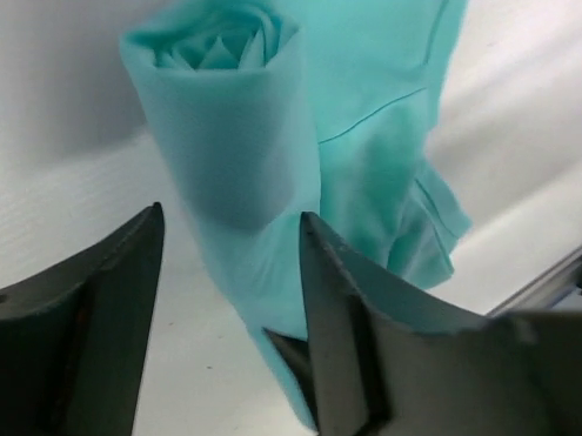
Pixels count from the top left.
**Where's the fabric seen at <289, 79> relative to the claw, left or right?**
right

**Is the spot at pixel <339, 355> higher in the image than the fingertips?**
no

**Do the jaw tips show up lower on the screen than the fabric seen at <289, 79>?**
yes

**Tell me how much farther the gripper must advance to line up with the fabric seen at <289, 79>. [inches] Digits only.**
1.6

